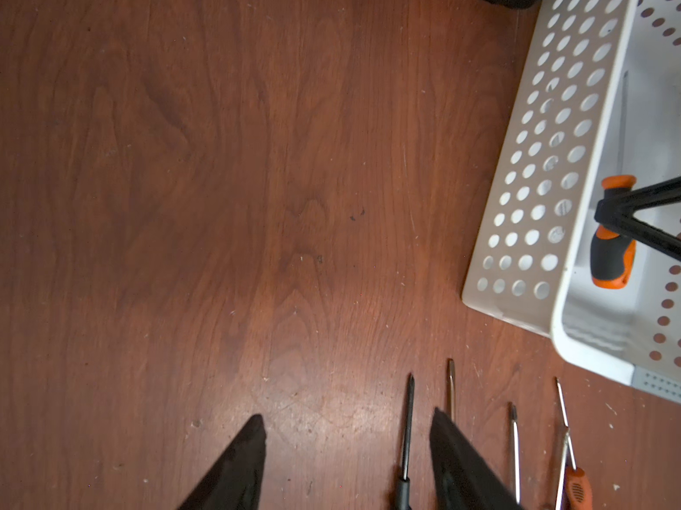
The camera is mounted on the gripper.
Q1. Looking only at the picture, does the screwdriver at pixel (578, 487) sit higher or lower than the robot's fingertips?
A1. lower

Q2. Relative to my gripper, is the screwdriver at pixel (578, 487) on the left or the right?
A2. right

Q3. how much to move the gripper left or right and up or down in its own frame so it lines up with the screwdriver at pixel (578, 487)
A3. 193 mm to the right; 186 mm down

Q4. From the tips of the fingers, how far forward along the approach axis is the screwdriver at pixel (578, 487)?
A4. 73 mm

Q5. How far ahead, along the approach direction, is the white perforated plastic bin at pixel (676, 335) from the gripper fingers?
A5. 125 mm

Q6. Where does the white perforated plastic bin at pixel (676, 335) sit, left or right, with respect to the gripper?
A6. right

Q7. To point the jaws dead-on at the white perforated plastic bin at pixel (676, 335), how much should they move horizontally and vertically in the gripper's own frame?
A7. 275 mm to the right; 78 mm down

